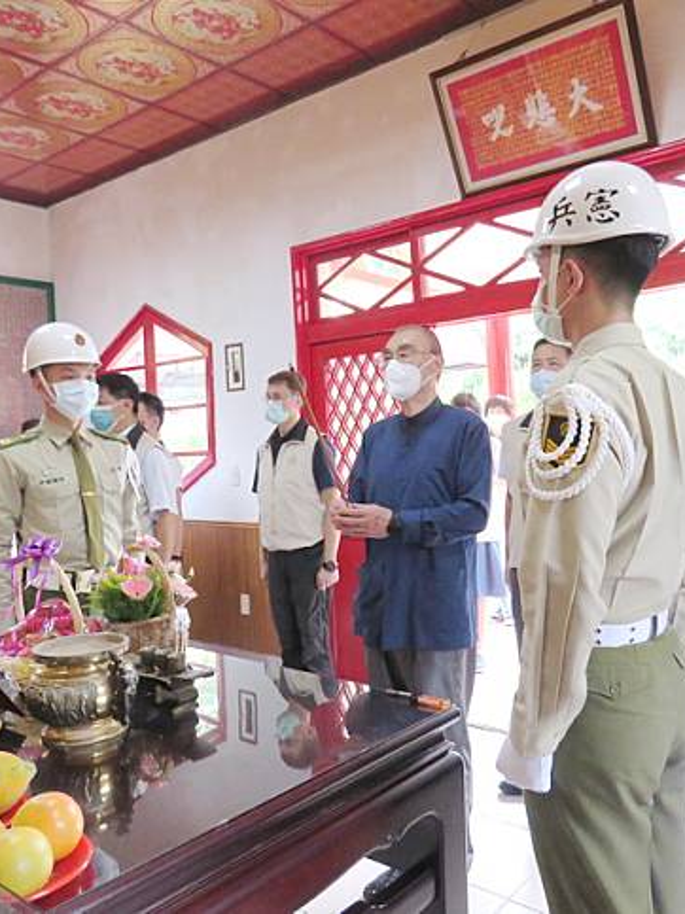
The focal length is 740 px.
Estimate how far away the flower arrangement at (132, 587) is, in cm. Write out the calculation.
Opposite edges: (91, 599), (172, 599)
Physical size ~ 14.3 cm
Size in the image = 172 - 91 = 81 px
Distance = focal length * physical size / size in the image = 740 * 14.3 / 81 = 130.6 cm
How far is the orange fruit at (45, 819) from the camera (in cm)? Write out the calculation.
Opposite edges: (24, 801), (78, 844)
Physical size ~ 7.3 cm
Size in the image = sqrt((78 - 24)**2 + (844 - 801)**2) = 69 px
Distance = focal length * physical size / size in the image = 740 * 7.3 / 69 = 78.3 cm
